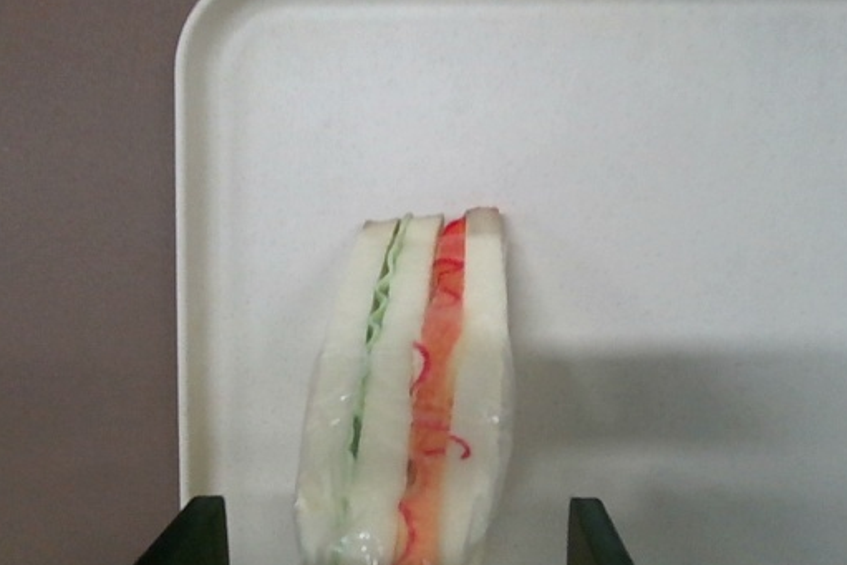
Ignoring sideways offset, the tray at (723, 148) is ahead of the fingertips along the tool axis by 59 millimetres.
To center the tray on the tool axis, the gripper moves 100 millimetres to the right and 95 millimetres up.
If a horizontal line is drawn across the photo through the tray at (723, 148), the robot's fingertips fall below it.
